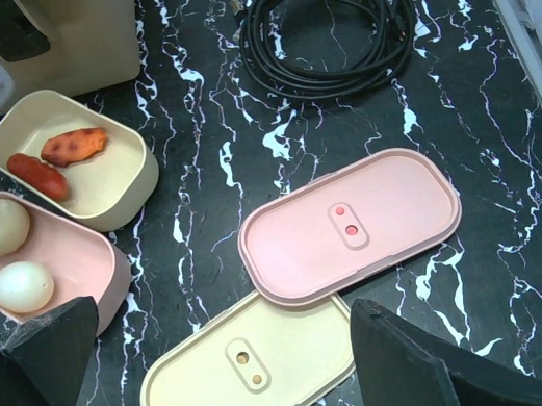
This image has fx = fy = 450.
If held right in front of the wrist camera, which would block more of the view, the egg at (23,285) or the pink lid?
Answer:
the pink lid
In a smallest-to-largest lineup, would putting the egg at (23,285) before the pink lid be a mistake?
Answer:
no
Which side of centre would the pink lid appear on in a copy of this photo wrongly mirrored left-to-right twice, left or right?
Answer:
right
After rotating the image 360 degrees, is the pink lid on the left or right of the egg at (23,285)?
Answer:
right
